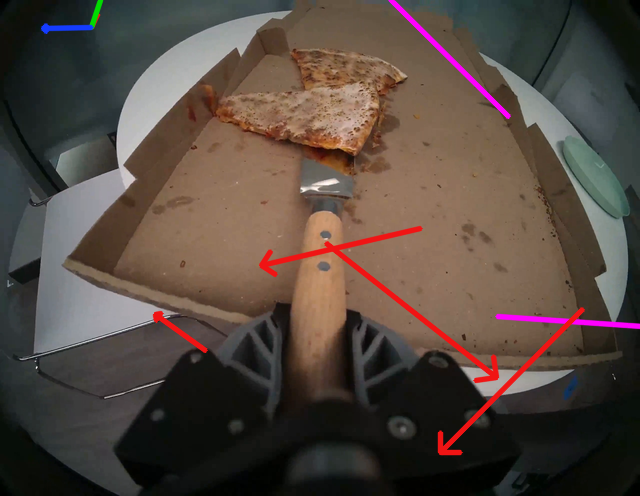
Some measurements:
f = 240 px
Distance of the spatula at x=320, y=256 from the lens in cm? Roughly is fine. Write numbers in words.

Thirteen centimetres.

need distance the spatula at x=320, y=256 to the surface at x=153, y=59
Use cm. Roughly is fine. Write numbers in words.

Eighty-three centimetres.

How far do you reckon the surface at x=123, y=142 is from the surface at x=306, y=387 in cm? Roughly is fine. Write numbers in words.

Thirty-one centimetres.

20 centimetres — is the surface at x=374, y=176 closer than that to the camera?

No.

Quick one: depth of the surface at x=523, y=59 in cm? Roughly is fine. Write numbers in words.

One hundred eleven centimetres.

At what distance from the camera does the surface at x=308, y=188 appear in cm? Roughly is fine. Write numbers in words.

Twenty centimetres.

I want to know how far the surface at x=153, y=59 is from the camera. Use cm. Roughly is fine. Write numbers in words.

Fifty-six centimetres.

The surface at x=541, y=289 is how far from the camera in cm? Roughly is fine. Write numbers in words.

Nineteen centimetres.

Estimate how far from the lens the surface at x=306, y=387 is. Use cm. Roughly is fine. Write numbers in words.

Nine centimetres.

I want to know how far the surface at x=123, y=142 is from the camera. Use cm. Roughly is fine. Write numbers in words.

Twenty-three centimetres.

